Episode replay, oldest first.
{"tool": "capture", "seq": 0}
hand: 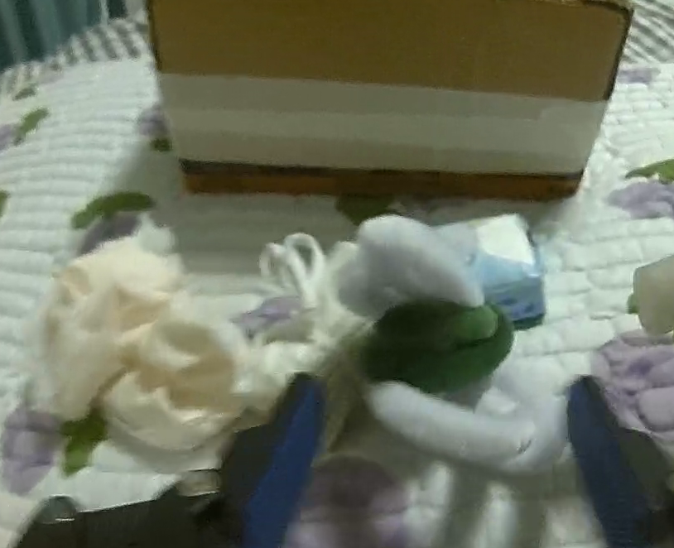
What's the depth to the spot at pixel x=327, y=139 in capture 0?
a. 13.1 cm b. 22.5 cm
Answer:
b
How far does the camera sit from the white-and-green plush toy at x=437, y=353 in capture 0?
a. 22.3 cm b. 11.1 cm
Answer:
b
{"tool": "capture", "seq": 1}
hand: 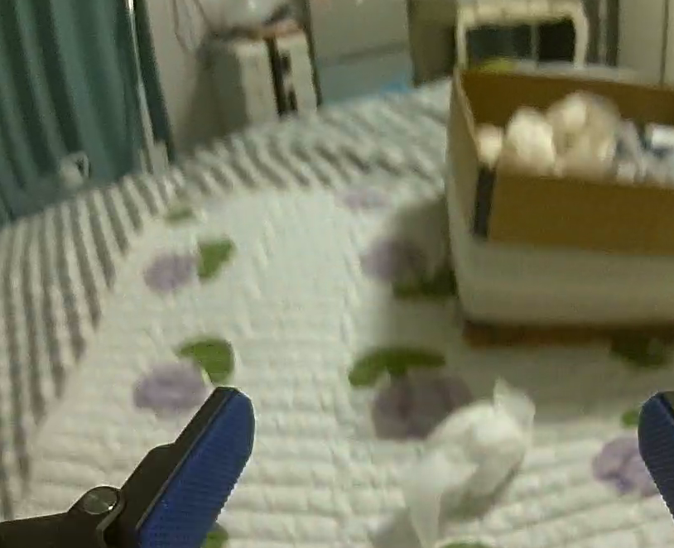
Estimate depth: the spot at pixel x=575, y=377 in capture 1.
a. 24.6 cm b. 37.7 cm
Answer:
a
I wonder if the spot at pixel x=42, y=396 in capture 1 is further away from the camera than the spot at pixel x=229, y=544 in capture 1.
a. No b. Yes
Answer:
b
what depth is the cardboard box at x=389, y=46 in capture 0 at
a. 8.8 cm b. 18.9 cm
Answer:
b
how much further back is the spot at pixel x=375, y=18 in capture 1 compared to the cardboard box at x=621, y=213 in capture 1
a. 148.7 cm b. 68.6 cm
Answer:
a
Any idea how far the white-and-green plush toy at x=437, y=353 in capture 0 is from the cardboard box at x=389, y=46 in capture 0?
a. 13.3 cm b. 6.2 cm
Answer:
a
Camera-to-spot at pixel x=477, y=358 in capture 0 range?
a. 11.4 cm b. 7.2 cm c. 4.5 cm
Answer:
a
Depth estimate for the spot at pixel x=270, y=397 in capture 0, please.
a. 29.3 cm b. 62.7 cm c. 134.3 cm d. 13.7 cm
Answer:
d
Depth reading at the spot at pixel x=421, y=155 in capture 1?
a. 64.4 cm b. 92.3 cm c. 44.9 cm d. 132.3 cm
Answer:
c
